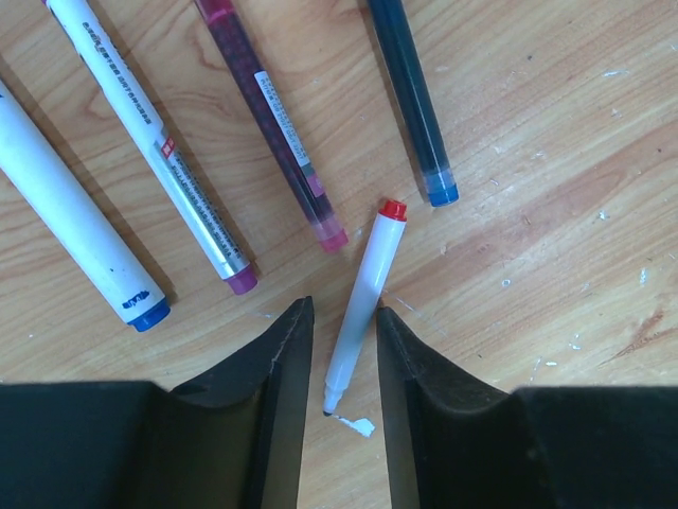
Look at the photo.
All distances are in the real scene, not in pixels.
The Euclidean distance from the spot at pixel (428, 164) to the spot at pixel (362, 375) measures 3 inches.
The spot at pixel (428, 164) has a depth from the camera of 5 inches.
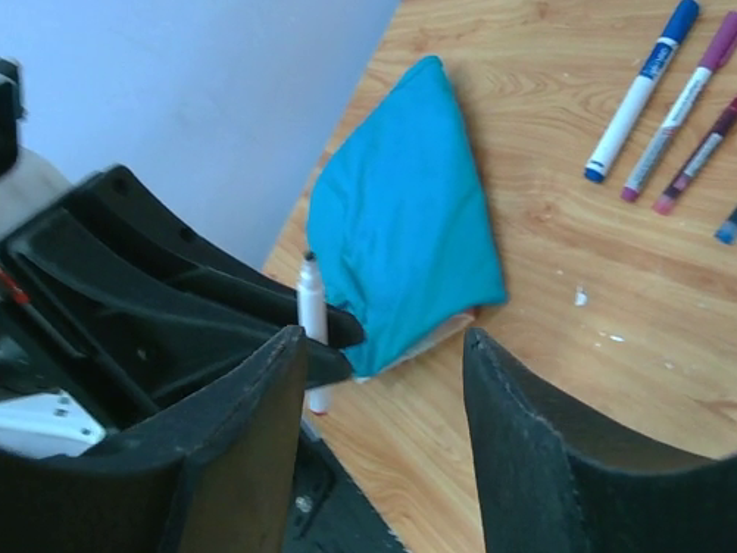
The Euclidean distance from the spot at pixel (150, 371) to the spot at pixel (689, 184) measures 13 inches.
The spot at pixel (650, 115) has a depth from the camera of 16 inches.
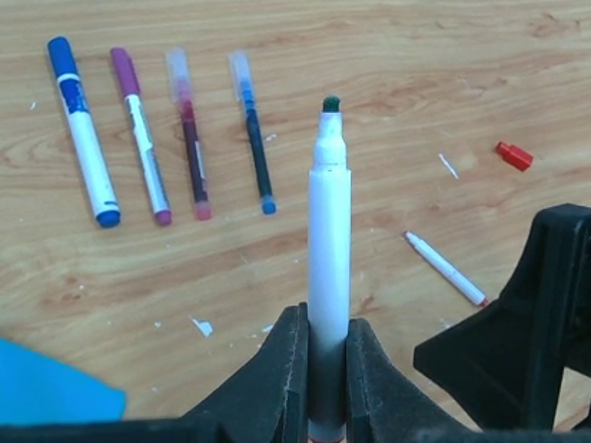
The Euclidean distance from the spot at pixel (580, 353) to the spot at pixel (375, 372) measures 5 inches.
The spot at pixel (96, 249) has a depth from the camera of 14 inches.
